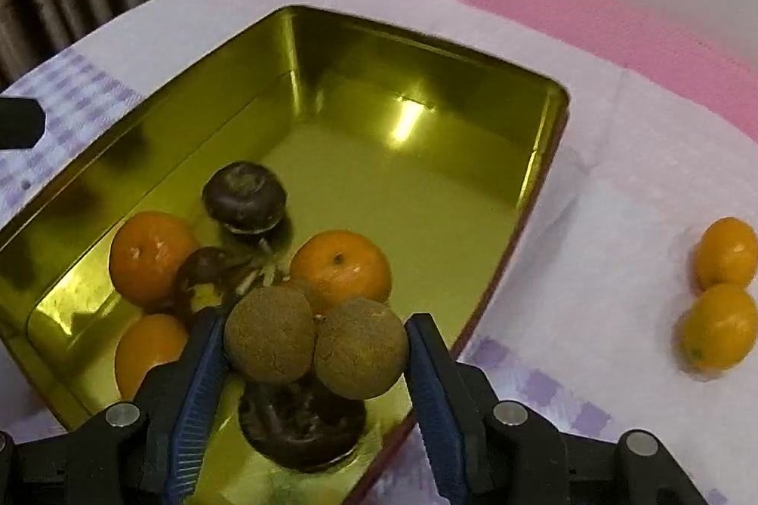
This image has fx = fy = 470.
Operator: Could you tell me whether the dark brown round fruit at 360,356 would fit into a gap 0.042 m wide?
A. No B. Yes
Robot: B
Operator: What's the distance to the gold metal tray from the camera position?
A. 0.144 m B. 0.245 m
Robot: B
